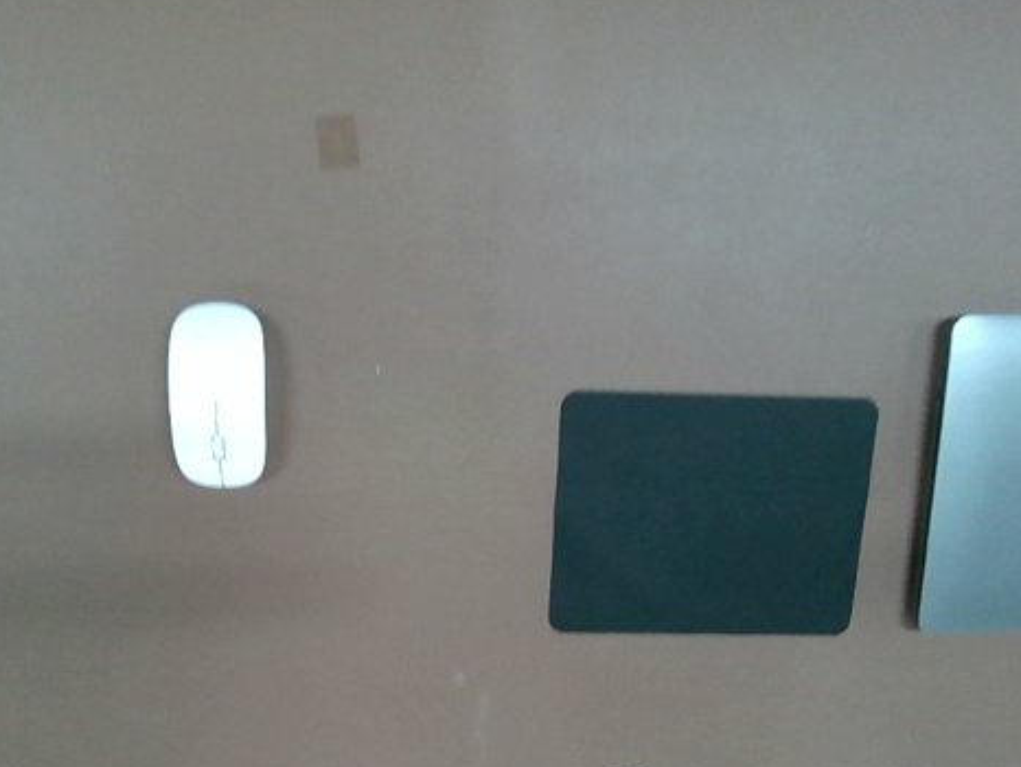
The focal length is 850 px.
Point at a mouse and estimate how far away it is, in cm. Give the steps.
Pixel: (218, 336)
Opposite edges: (218, 301), (218, 487)
Span in pixels = 487 - 301 = 186 px
Actual span ≈ 11.4 cm
Distance from the camera = focal length × actual span / span in pixels = 850 × 11.4 / 186 = 52.1 cm
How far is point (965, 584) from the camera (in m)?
0.57
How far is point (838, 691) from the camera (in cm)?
58.8
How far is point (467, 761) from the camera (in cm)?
59.0
